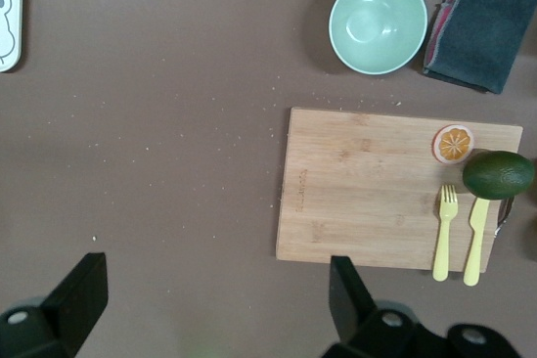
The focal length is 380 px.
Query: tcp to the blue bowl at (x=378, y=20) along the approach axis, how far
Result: approximately 13.7 in
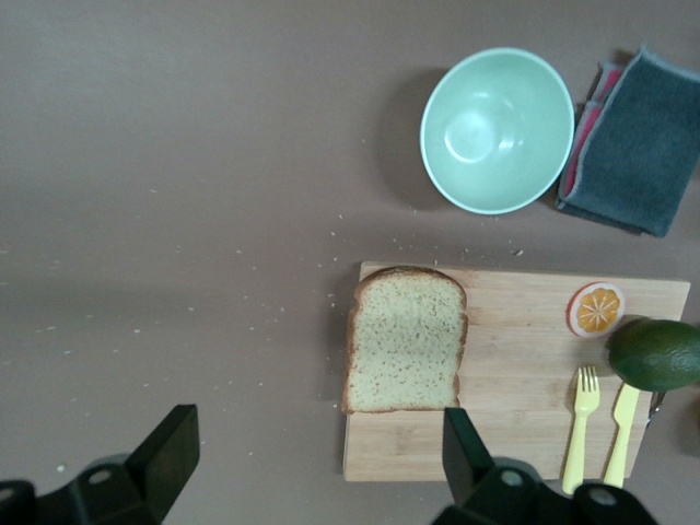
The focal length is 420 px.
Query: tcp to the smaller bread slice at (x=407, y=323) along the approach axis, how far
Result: approximately 8.5 in
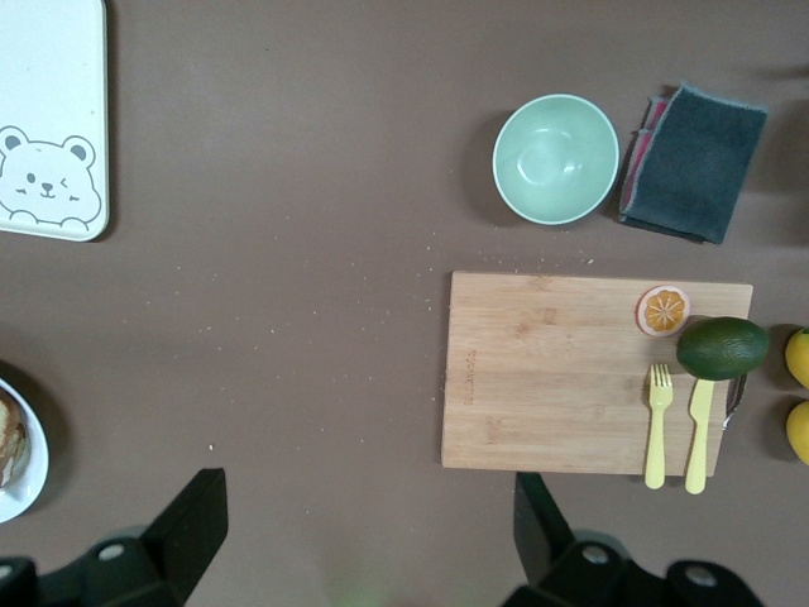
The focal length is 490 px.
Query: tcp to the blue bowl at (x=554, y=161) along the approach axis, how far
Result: approximately 14.0 in
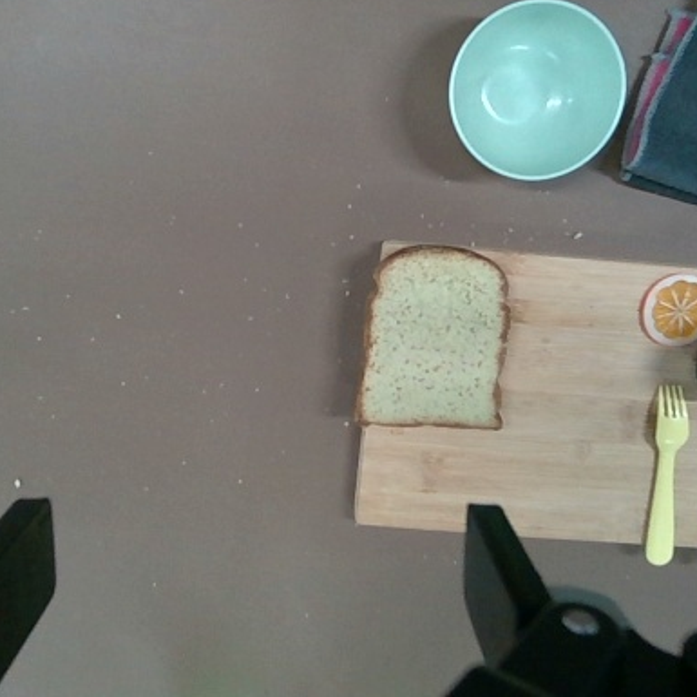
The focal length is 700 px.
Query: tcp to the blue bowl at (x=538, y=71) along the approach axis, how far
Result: approximately 14.1 in
